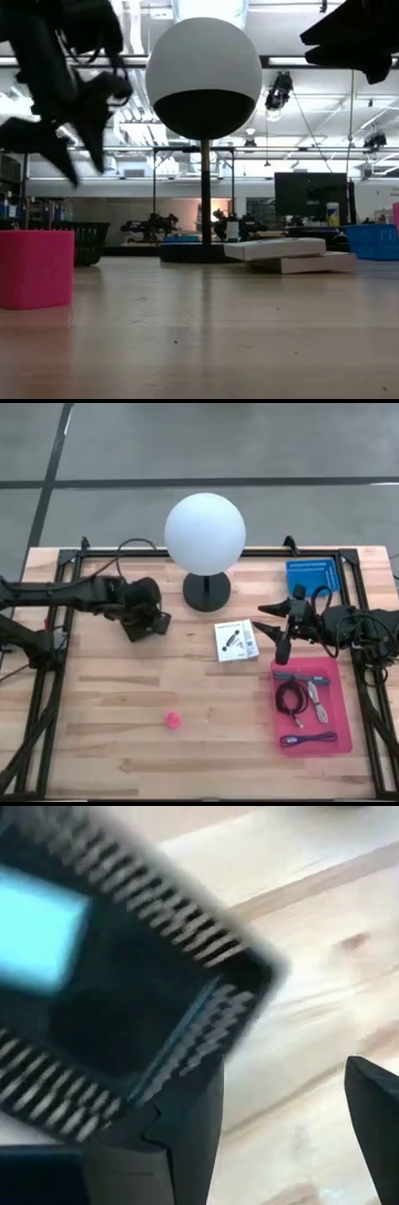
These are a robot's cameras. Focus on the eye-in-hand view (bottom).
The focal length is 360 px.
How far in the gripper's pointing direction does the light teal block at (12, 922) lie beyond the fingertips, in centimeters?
about 7 cm
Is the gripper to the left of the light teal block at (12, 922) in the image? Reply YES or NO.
NO
